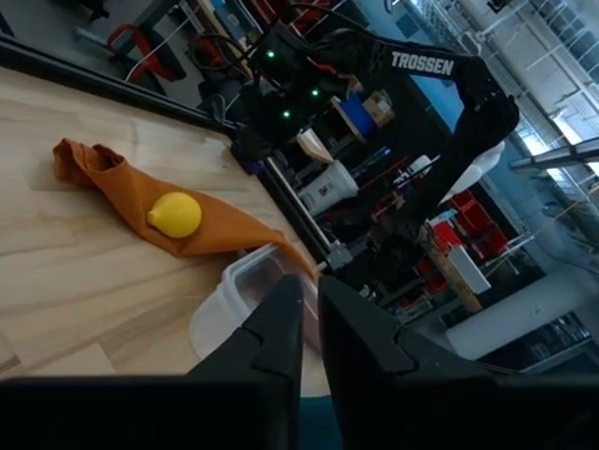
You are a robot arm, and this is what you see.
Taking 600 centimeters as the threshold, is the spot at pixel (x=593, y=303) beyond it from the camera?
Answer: no
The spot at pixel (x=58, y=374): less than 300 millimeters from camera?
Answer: yes
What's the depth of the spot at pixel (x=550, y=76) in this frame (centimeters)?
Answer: 377.4 centimeters
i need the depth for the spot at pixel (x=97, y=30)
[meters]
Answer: 2.854 meters
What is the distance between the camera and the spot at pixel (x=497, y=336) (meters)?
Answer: 4.670 meters
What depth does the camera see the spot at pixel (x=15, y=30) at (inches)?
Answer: 78.7 inches
